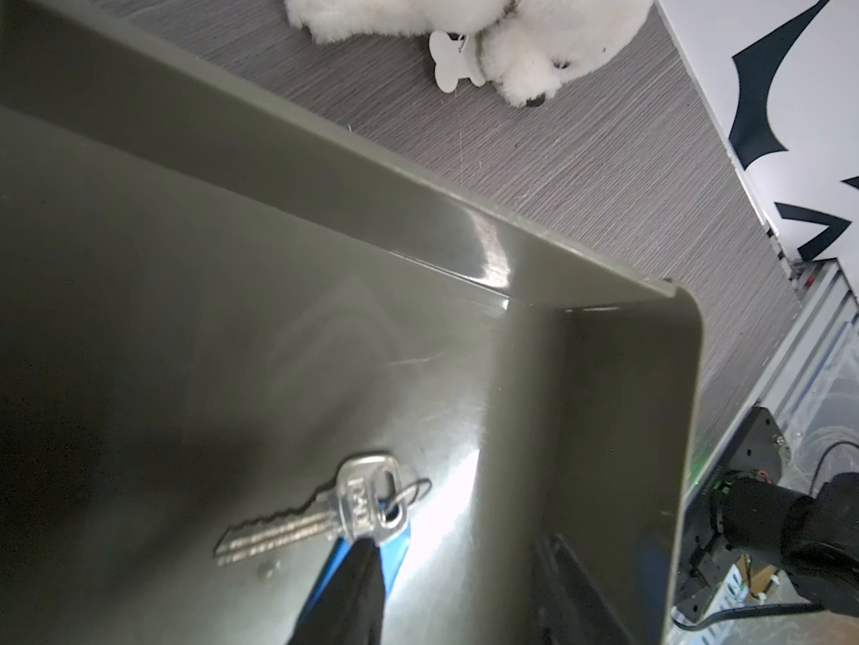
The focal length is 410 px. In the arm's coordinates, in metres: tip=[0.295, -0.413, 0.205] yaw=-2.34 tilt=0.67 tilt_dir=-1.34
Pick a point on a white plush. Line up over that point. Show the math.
White plush: pixel (552, 24)
Where the gripper would land: (403, 508)
Gap right in the image ≈ 0.113 m
Gap up in the image ≈ 0.236 m
Image right, in the arm's axes = (cos(yaw), sin(yaw)) = (cos(-2.34), sin(-2.34)) = (-0.696, -0.718)
Image up, in the arm's axes = (-sin(yaw), cos(yaw)) = (0.718, -0.696)
Move = gap right * image right + gap up * image up = 0.113 * (-0.696, -0.718) + 0.236 * (0.718, -0.696) = (0.091, -0.245) m
New position = tip + move = (0.295, -0.413) + (0.091, -0.245) = (0.386, -0.658) m
Length of the move = sqrt(0.091^2 + (-0.245)^2) = 0.261 m
Lined up to begin with (within 0.02 m)? 0.261 >= 0.02, so no
